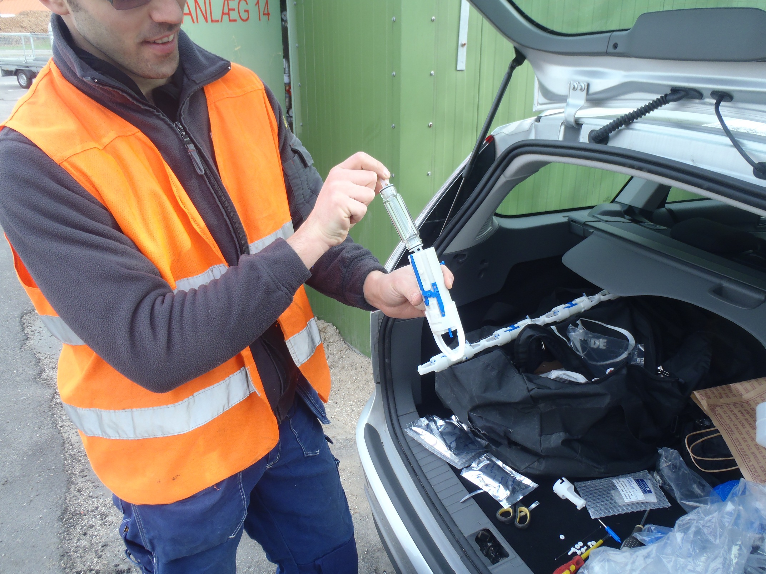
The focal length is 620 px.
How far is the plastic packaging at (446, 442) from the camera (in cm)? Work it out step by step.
Edge pixels: (415, 420), (472, 463)
Actual size across the view ≈ 19.1 cm
Size in pixels = √((472 - 415)² + (463 - 420)²) = 71 px
Depth = focal length × actual size / size in pixels = 620 × 19.1 / 71 = 166.8 cm
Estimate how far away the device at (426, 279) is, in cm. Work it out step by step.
Edge pixels: (392, 184), (459, 360)
Actual size across the view ≈ 28.7 cm
Size in pixels = √((459 - 392)² + (360 - 184)²) = 188 px
Depth = focal length × actual size / size in pixels = 620 × 28.7 / 188 = 94.6 cm
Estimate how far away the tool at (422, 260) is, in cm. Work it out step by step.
Edge pixels: (393, 184), (459, 360)
Actual size across the view ≈ 28.7 cm
Size in pixels = √((459 - 393)² + (360 - 184)²) = 188 px
Depth = focal length × actual size / size in pixels = 620 × 28.7 / 188 = 94.6 cm
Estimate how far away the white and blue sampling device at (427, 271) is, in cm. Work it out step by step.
Edge pixels: (392, 184), (459, 360)
Actual size across the view ≈ 28.7 cm
Size in pixels = √((459 - 392)² + (360 - 184)²) = 188 px
Depth = focal length × actual size / size in pixels = 620 × 28.7 / 188 = 94.6 cm
